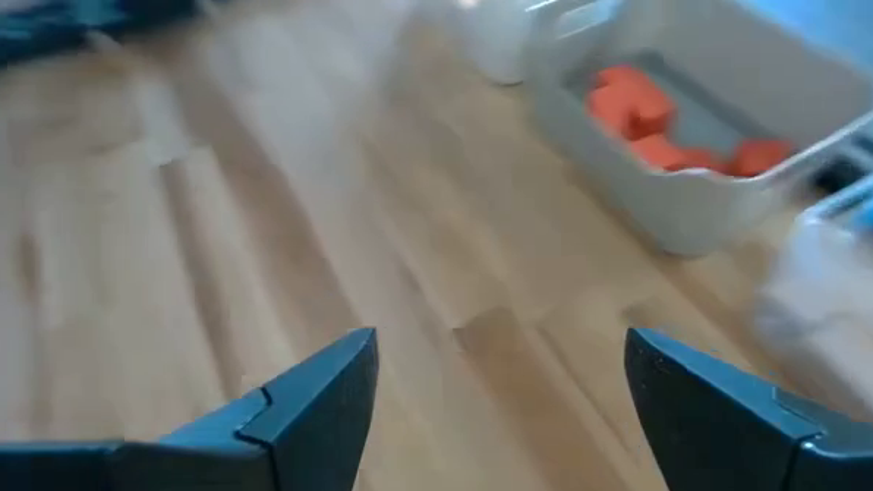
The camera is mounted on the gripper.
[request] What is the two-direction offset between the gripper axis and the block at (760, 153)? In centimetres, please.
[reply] 18.7 right and 1.6 up
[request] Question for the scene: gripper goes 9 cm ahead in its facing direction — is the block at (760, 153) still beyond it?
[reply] Yes.
